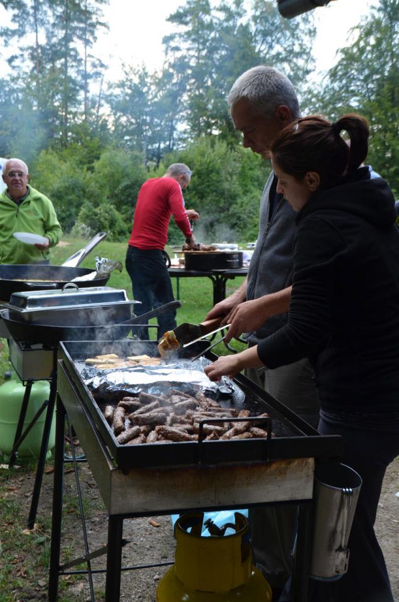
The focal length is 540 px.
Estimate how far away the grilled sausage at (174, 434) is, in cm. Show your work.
Opposite edges: (155, 430), (193, 438)
True size ≈ 11.0 cm
Size in pixels = √((193 - 155)² + (438 - 430)²) = 39 px
Depth = focal length · true size / size in pixels = 540 · 11.0 / 39 = 152.3 cm
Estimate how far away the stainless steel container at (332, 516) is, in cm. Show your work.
Opposite edges: (338, 463), (332, 581)
True size ≈ 32.5 cm
Size in pixels = √((338 - 332)² + (581 - 463)²) = 118 px
Depth = focal length · true size / size in pixels = 540 · 32.5 / 118 = 148.7 cm
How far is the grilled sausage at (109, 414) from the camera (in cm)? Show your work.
Opposite edges: (113, 406), (109, 424)
True size ≈ 6.1 cm
Size in pixels = √((113 - 109)² + (424 - 406)²) = 18 px
Depth = focal length · true size / size in pixels = 540 · 6.1 / 18 = 183.0 cm
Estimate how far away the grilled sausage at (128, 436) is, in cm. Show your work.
Opposite edges: (117, 441), (140, 428)
True size ≈ 7.7 cm
Size in pixels = √((140 - 117)² + (441 - 428)²) = 26 px
Depth = focal length · true size / size in pixels = 540 · 7.7 / 26 = 159.9 cm
